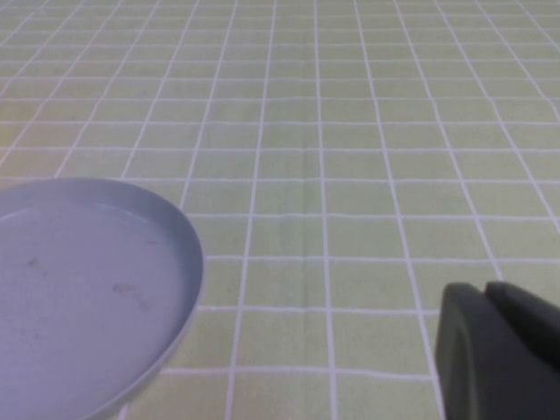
In the actual world, the spot at pixel column 99, row 226 is how far from the spot at pixel column 26, row 42, in cm? -> 36.7 centimeters
Guess how far the spot at pixel column 99, row 226 is from the lens. Use cm. -> Around 35.4 centimeters.
Report the depth value at the spot at pixel column 466, row 373. Use cm. -> The camera is 8.2 centimeters from the spot at pixel column 466, row 373.
Would you say the spot at pixel column 112, row 379 lies more than 20 centimeters from where the camera is? (yes/no) -> Yes.
What is the true 3D distance from the spot at pixel column 98, row 109 to the spot at pixel column 112, row 379, in cm? -> approx 29.6 centimeters
Quick sanity check: the spot at pixel column 273, row 311 more than 50 centimeters out from the camera? (yes/no) -> No.
Checking: how far is the spot at pixel column 400, row 391 from my camera right now, in cm? -> It's roughly 25.8 centimeters from the lens.
Estimate, in the real 3D scene, the distance from the spot at pixel column 466, row 373 to the spot at pixel column 273, row 311. Use cm. -> approx 22.1 centimeters
